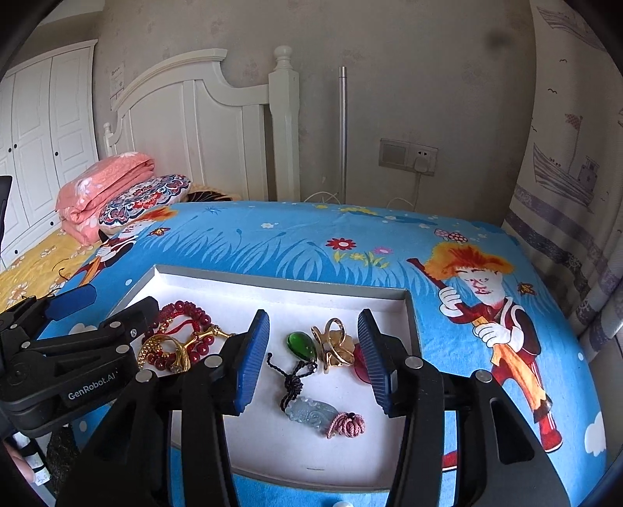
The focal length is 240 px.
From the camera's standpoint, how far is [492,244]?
1.117 ft

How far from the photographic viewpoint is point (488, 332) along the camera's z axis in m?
0.195

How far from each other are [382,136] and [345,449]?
0.727 meters

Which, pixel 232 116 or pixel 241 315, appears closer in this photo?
pixel 241 315

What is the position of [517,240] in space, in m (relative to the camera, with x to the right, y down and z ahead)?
(0.422, -0.037, 0.362)

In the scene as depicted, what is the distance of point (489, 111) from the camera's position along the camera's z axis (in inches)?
17.59

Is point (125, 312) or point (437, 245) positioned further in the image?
point (437, 245)

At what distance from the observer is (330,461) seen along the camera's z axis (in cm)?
11.7

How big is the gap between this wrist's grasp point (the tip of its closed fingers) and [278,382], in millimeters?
79

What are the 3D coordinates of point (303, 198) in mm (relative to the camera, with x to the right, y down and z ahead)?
(-36, -213, 842)

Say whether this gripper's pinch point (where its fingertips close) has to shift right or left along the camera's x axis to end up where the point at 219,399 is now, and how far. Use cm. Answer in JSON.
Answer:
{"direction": "left", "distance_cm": 3.1}

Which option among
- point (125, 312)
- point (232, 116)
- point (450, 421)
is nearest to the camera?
point (125, 312)

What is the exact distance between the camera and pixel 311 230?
1.225 feet

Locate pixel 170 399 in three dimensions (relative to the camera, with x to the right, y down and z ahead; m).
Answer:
(-0.048, 0.048, 0.060)

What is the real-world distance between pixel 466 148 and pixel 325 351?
686 millimetres

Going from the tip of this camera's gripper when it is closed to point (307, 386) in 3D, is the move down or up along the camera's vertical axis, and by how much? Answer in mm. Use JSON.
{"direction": "down", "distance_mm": 63}

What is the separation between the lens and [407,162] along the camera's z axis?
0.641 metres

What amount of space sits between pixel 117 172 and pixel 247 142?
686 millimetres

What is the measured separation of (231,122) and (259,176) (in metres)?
0.234

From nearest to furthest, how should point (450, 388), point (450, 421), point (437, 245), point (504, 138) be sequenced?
point (450, 388), point (450, 421), point (437, 245), point (504, 138)

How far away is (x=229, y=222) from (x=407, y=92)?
23.49 inches

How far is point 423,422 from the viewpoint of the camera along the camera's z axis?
48 millimetres

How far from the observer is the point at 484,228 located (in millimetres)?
391

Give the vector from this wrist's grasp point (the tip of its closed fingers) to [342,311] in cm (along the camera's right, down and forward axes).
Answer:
(2.7, 1.5, 9.9)

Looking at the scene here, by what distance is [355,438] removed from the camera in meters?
0.131

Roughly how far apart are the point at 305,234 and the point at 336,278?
0.361 feet

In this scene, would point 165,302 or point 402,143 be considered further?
point 402,143
